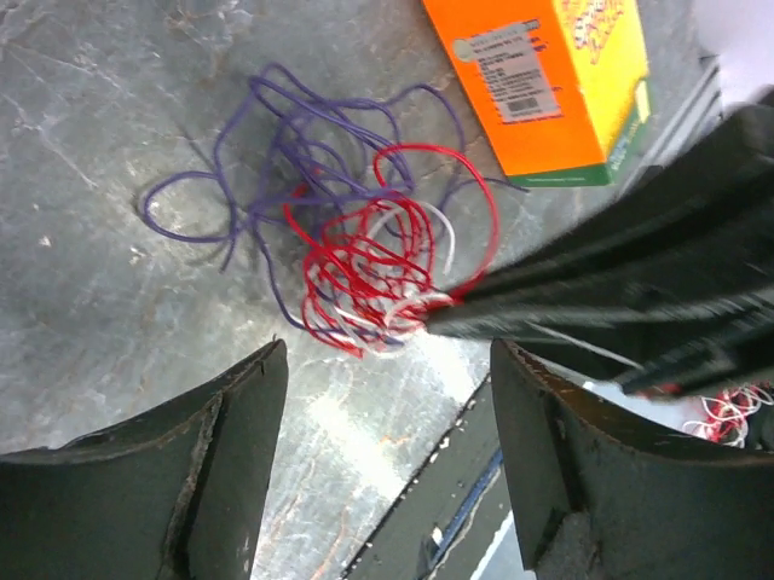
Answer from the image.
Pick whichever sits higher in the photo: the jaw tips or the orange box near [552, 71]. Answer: The orange box near [552, 71] is higher in the photo.
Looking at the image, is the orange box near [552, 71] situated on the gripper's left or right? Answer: right
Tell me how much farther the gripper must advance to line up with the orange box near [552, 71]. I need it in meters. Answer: Something like 0.140 meters.
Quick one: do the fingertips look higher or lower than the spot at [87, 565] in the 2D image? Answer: The fingertips are higher in the 2D image.
